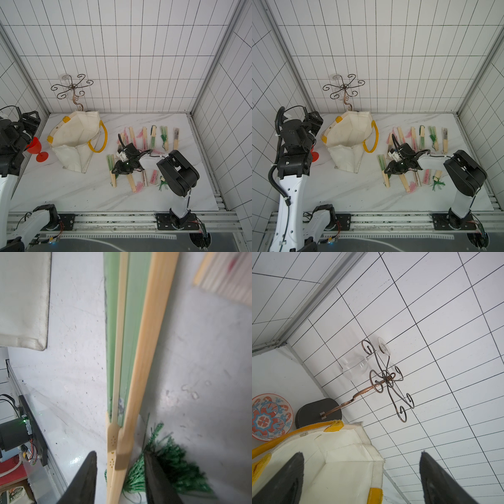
**which way to nudge the arm for the patterned bowl @ (268, 416), left or right
1: left 2: right**
1

**What's the camera's distance to the patterned bowl @ (268, 416)?
1: 111.8 inches 2: 16.2 inches 3: 58.7 inches 4: 30.8 inches**
2

